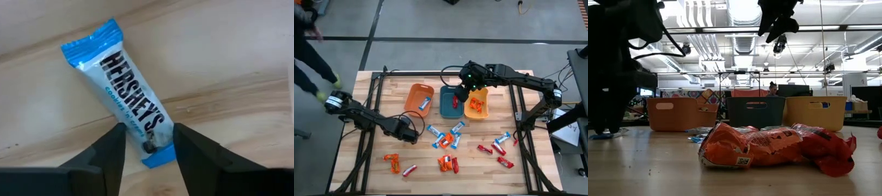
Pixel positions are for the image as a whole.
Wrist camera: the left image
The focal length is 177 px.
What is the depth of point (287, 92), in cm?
11.1
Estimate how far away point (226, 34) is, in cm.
10.2
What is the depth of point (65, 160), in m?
0.123
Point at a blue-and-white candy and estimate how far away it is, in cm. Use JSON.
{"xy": [127, 93], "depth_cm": 9.5}
